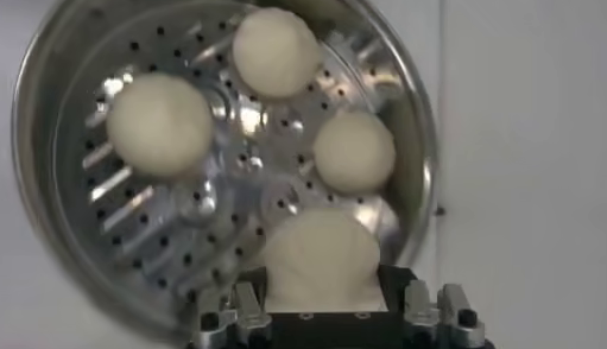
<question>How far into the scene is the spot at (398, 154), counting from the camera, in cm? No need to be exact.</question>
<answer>35 centimeters.</answer>
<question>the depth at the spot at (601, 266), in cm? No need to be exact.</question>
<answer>56 centimeters.</answer>
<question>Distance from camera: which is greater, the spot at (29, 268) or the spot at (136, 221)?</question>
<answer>The spot at (29, 268).</answer>
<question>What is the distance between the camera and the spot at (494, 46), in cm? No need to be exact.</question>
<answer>57 centimeters.</answer>
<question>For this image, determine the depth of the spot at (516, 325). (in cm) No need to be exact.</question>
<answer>51 centimeters.</answer>
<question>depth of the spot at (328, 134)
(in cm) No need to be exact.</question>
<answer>35 centimeters.</answer>
